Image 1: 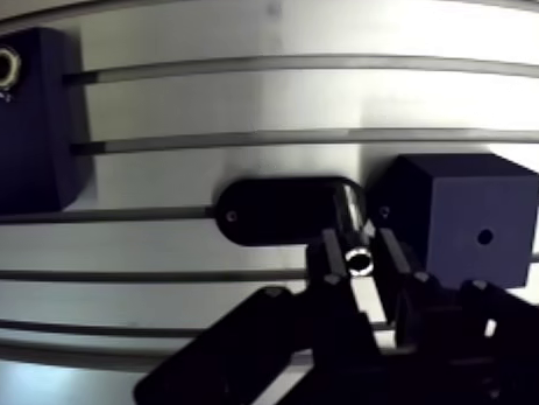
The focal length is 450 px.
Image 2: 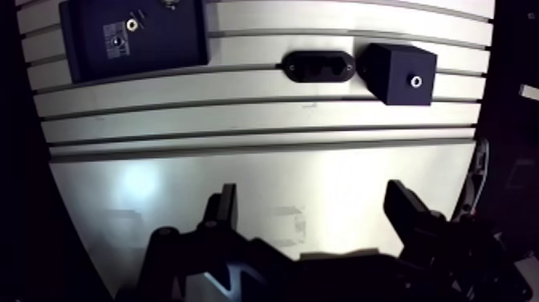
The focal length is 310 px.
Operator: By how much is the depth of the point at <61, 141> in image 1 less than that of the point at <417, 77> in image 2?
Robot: 7.8cm
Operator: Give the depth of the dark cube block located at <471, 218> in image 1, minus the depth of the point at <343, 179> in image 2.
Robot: -26.9cm
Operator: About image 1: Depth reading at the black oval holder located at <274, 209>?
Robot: 29.4cm
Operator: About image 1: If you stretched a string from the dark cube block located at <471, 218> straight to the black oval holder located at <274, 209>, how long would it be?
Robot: 12.6cm
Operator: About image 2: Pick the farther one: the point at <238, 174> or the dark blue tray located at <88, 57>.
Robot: the point at <238, 174>
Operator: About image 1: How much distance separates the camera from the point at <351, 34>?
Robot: 27.5cm
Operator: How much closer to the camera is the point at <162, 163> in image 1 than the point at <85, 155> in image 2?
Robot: 16.8cm
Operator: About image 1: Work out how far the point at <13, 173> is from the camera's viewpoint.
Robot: 29.9cm
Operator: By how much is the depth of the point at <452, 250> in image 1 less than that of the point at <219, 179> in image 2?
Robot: 25.1cm
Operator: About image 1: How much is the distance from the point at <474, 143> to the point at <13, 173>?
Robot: 34.3cm
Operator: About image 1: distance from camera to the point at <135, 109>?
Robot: 29.1cm
